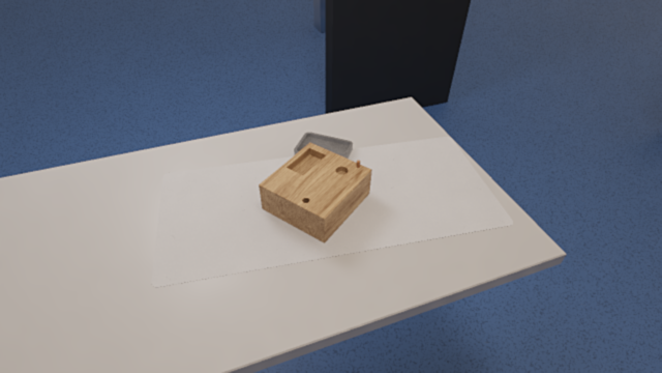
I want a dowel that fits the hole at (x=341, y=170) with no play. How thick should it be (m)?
approximately 0.023 meters
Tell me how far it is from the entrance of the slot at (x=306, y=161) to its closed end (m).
approximately 0.016 meters
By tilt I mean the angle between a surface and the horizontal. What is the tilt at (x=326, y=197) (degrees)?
approximately 0°
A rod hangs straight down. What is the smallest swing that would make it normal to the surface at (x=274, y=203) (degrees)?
approximately 90°
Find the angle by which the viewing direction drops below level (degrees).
approximately 43°
